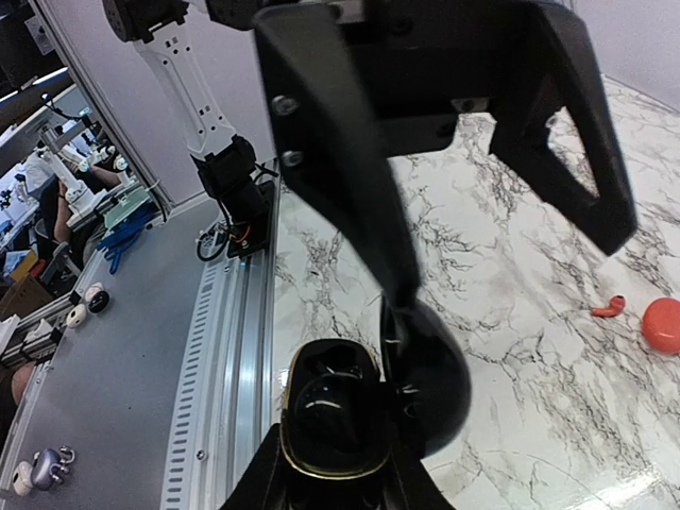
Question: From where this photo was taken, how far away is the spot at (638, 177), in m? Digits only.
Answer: 0.336

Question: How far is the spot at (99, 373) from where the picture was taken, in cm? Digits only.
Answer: 45.7

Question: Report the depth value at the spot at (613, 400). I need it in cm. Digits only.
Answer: 20.0

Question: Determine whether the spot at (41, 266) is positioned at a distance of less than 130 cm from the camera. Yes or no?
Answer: No.

